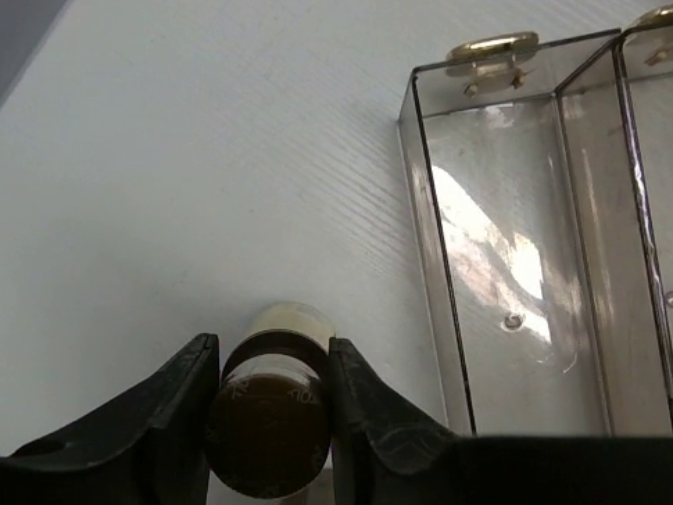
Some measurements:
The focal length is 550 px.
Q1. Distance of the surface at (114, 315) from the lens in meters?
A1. Seen from the camera, the surface at (114, 315) lies at a depth of 0.280 meters.

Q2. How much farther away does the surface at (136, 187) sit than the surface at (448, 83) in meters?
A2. Along the optical axis, the surface at (136, 187) is offset behind the surface at (448, 83) by 0.043 meters.

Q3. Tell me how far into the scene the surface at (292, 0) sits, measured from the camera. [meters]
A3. The distance from the camera to the surface at (292, 0) comes out to 0.289 meters.

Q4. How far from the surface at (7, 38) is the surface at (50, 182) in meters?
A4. The segment joining the surface at (50, 182) and the surface at (7, 38) has a length of 0.094 meters.

